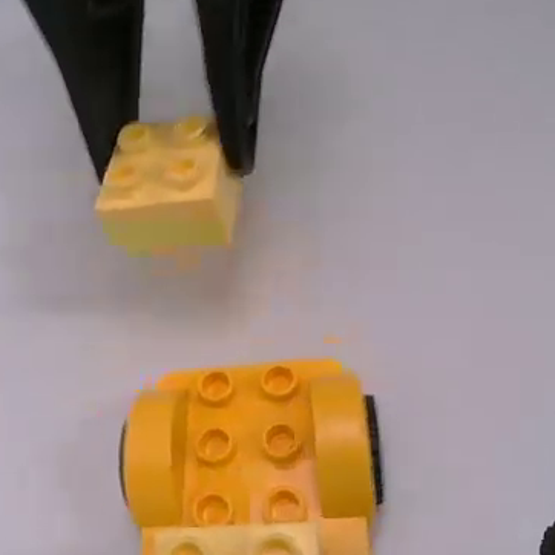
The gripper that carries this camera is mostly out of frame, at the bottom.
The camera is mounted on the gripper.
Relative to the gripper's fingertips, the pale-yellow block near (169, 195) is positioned 1.8 cm left, 3.4 cm up and 8.5 cm forward.
